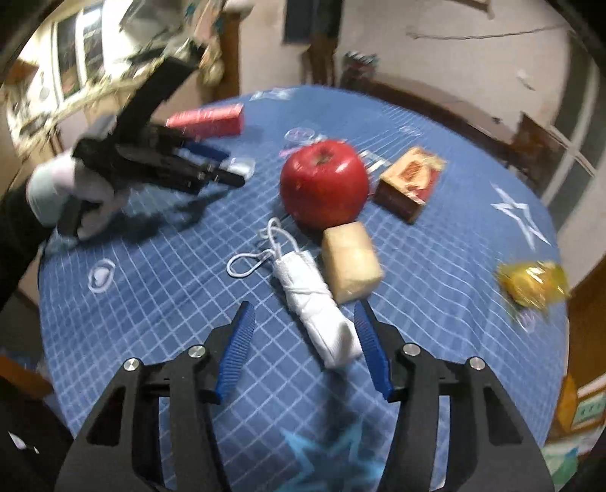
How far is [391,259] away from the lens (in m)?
0.185

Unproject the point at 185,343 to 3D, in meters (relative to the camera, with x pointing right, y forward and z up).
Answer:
(-0.080, 0.130, -0.061)

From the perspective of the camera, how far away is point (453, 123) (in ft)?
2.151

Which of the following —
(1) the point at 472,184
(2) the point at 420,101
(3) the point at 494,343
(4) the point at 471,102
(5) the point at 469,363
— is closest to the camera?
(5) the point at 469,363

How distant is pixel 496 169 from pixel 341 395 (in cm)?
51.3

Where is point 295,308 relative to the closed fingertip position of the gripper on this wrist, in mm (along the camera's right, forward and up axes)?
(-8, 13, 1)

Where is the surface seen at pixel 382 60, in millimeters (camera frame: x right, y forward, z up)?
(678, 1481, 1713)

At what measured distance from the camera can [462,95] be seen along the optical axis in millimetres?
1214

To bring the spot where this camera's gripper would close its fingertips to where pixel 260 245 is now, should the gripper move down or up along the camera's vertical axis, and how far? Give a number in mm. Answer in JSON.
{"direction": "up", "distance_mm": 42}

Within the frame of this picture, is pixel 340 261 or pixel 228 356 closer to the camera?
pixel 228 356

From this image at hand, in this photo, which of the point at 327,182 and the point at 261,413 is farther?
the point at 327,182

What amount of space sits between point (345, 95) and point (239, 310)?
60.7 centimetres

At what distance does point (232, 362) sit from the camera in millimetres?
80

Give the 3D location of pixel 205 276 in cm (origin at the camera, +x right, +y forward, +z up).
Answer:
(-7.6, 16.2, -1.8)

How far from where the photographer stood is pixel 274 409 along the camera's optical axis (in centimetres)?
11.1

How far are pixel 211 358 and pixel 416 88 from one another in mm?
1343

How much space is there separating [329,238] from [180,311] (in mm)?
118

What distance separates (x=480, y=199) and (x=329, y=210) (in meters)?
0.261

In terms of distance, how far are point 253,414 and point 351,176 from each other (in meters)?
0.168

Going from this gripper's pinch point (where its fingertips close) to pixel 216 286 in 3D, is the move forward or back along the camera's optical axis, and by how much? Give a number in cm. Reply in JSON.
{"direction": "forward", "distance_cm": 2.9}

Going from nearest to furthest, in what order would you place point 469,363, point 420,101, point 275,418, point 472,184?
point 469,363
point 275,418
point 472,184
point 420,101

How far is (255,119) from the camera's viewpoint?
0.353 m

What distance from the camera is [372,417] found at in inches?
4.31

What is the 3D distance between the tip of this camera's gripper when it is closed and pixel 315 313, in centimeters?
0.6

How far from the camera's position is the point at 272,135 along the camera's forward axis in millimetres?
310

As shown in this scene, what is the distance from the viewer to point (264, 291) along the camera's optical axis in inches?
6.23
